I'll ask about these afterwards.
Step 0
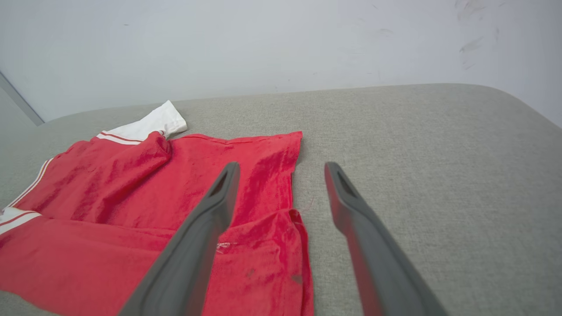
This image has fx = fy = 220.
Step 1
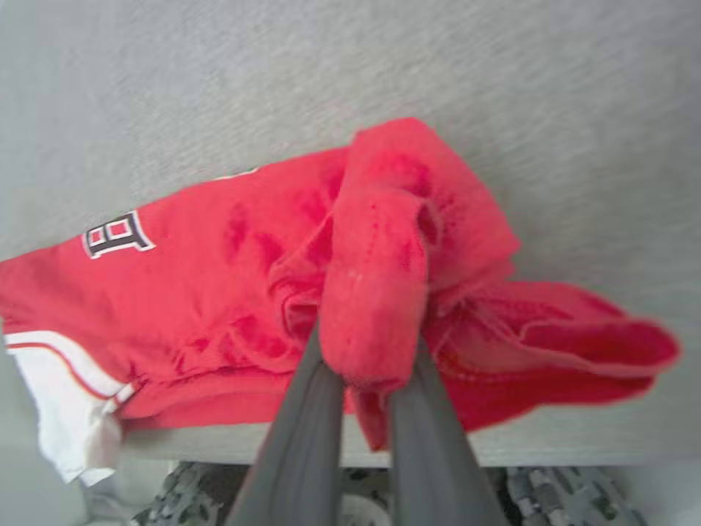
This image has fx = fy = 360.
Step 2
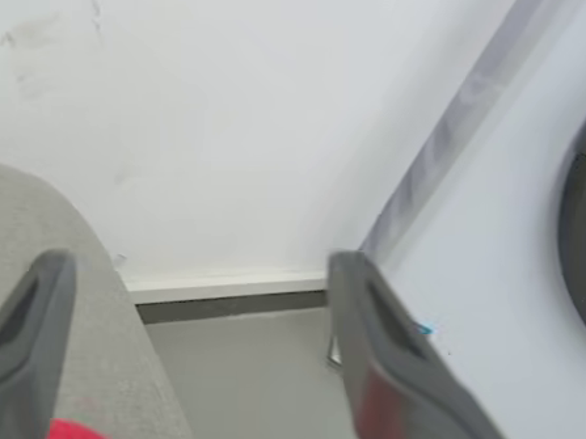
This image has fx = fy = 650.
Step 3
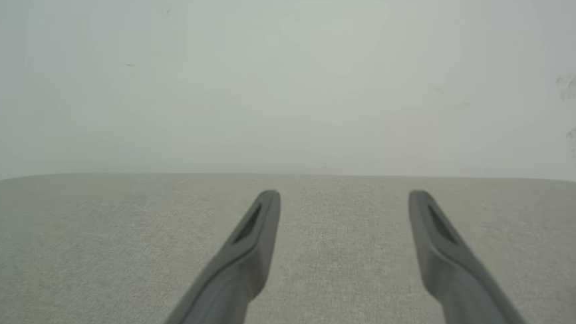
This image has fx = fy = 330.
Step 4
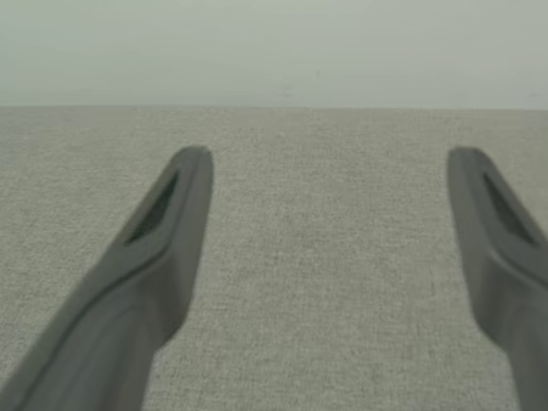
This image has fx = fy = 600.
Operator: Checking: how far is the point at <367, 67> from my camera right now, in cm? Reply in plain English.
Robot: The distance between the lens and the point at <367, 67> is 65.8 cm.
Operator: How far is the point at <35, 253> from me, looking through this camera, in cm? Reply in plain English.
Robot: Along the camera's viewing axis, the point at <35, 253> is 37.3 cm out.
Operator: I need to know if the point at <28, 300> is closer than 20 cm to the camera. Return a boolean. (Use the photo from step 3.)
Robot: False
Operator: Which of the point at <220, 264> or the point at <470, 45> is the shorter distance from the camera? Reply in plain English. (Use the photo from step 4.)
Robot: Of the point at <220, 264> and the point at <470, 45>, the camera is closer to the point at <220, 264>.
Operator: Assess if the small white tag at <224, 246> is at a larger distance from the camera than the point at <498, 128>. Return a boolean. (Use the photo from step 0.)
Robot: False
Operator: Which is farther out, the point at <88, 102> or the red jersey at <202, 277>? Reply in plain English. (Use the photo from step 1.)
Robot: Between the point at <88, 102> and the red jersey at <202, 277>, the one lying at greater depth is the point at <88, 102>.
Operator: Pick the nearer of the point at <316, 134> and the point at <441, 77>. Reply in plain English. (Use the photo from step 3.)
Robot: For the point at <316, 134> versus the point at <441, 77>, closer to the camera is the point at <441, 77>.
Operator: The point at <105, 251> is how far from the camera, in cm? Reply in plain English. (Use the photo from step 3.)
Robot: The estimated depth of the point at <105, 251> from the camera is 38.0 cm.
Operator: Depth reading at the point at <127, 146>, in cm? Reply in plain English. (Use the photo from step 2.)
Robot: The photo places the point at <127, 146> at a depth of 58.7 cm.
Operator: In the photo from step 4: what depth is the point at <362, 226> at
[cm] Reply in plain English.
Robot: The scene depth at the point at <362, 226> is 36.5 cm.
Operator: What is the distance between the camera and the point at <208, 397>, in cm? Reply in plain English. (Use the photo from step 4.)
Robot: The camera sees the point at <208, 397> at a depth of 28.1 cm.
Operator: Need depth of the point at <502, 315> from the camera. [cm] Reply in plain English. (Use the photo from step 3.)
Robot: The point at <502, 315> has a depth from the camera of 5.6 cm.
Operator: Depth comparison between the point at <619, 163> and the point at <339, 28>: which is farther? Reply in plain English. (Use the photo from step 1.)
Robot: Given the point at <619, 163> and the point at <339, 28>, the farther one from the lens is the point at <339, 28>.
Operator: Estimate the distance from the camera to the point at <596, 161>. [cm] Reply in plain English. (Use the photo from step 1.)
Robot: Looking through the camera, the point at <596, 161> is about 12.0 cm away.
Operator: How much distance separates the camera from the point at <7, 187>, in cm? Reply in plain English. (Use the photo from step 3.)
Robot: Looking through the camera, the point at <7, 187> is about 60.6 cm away.
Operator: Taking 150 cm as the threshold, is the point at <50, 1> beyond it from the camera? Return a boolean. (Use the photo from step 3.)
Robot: False
